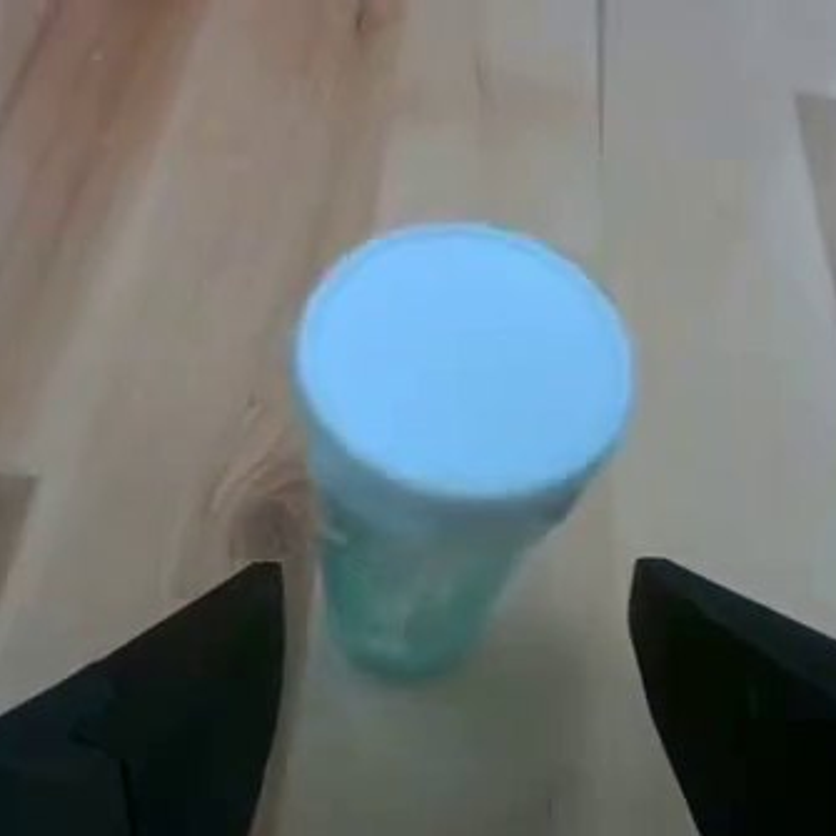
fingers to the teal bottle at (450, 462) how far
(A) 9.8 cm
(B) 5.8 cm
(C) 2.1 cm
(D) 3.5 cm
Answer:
(B)
